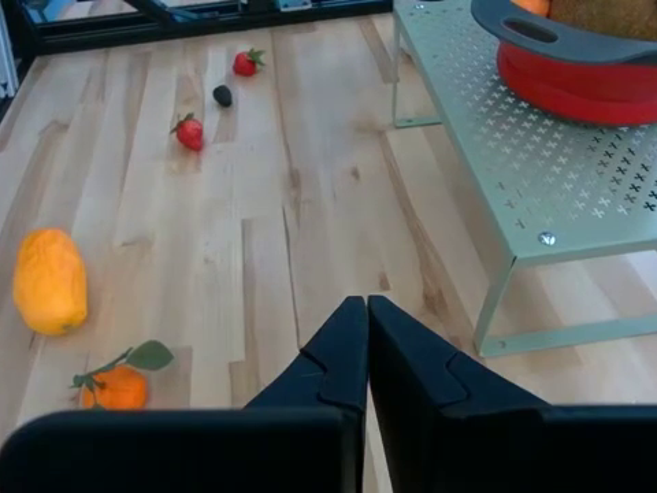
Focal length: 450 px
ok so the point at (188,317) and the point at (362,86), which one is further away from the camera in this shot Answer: Farther: the point at (362,86)
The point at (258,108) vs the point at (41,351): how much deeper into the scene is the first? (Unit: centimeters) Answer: 19.9 centimetres.
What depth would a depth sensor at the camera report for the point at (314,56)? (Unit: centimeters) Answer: 65.0 centimetres, roughly.
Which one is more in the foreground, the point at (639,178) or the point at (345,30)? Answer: The point at (639,178) is in front.
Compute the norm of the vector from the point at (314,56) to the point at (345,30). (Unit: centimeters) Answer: It's about 9.0 centimetres.
